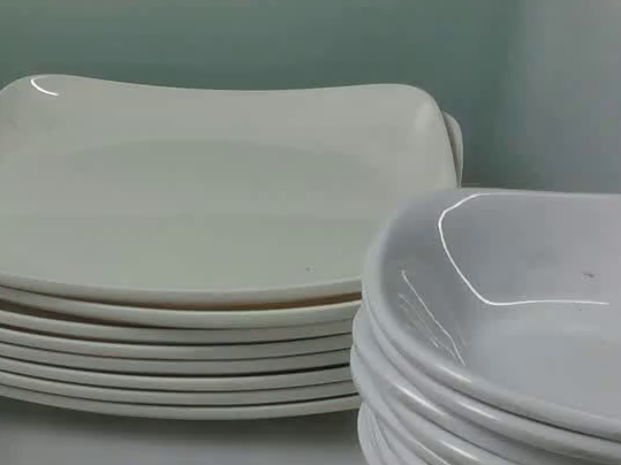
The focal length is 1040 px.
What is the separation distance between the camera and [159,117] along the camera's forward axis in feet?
1.790

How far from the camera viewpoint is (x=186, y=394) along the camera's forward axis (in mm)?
384

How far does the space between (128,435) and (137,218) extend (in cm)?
9.8

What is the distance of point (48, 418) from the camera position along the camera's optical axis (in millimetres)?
417

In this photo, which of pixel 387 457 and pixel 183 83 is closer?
pixel 387 457

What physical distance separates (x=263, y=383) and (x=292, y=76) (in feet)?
0.869

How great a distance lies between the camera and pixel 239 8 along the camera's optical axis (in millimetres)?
584

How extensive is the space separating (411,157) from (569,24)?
0.110 metres

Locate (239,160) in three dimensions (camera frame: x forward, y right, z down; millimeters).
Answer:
(507, -35, -35)

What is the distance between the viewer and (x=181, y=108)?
55.1 cm

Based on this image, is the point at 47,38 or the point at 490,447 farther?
the point at 47,38

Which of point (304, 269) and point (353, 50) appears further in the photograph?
point (353, 50)

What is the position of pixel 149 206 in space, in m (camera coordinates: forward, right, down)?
(0.460, -0.071, -0.012)

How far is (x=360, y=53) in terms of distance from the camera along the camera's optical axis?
600 mm

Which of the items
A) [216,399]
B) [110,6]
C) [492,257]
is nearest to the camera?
[492,257]

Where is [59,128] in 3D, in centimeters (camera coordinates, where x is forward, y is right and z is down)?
(52.8, -12.8, -5.4)

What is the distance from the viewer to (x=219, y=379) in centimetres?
37.9

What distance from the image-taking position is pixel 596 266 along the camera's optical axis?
12.04 inches

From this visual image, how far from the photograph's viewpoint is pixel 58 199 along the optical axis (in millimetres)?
460

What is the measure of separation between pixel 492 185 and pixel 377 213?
200 millimetres

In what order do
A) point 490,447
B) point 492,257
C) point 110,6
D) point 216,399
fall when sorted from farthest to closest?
point 110,6 → point 216,399 → point 492,257 → point 490,447

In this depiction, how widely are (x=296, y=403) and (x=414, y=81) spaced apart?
275mm

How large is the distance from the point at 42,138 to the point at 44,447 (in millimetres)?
178
